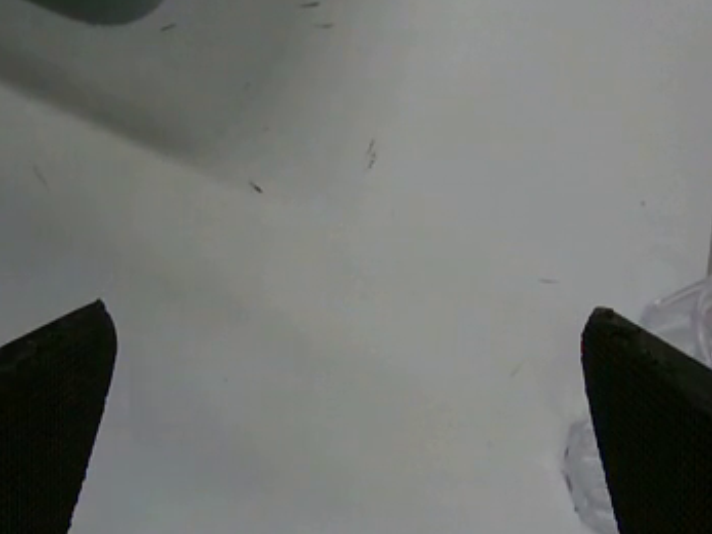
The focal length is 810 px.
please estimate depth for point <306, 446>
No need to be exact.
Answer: 36 centimeters
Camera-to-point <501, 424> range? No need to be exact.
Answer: 40 centimeters
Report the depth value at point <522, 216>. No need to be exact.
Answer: 45 centimeters
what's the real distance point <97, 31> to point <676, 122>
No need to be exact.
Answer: 37 centimeters
